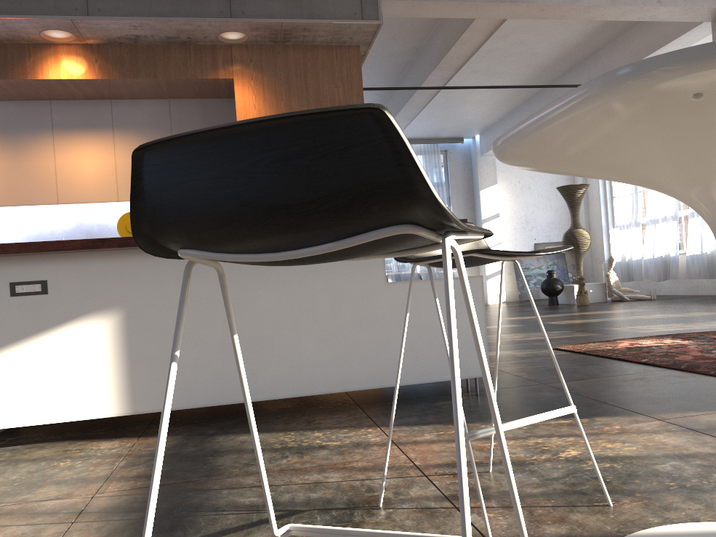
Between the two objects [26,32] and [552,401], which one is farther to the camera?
[26,32]

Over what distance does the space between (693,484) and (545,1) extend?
229 inches

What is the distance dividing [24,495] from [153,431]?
95 centimetres

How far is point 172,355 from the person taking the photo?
2.67 ft

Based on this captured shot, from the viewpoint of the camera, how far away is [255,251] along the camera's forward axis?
72 centimetres

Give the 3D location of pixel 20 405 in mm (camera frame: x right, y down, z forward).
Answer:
(-1580, 642, 3085)

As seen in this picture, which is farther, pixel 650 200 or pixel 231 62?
pixel 650 200

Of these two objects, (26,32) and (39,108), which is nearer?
(26,32)

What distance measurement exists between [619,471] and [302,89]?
430 cm

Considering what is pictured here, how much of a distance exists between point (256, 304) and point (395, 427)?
0.96 meters

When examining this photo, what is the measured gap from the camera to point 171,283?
322 cm

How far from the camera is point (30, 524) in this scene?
6.53ft

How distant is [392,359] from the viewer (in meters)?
3.38

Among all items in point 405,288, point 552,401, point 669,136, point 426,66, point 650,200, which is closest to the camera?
point 669,136

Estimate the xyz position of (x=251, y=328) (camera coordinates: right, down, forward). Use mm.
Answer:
(-538, 305, 3270)

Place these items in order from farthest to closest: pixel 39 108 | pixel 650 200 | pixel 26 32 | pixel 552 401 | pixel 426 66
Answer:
pixel 650 200 > pixel 426 66 > pixel 39 108 > pixel 26 32 > pixel 552 401

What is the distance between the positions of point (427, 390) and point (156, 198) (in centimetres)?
322

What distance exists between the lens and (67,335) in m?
3.13

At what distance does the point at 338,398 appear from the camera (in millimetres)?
3774

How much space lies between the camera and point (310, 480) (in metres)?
2.19

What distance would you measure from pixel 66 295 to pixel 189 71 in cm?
281

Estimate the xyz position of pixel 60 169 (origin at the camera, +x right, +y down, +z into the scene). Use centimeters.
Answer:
(-255, -85, 568)

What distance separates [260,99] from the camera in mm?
5423
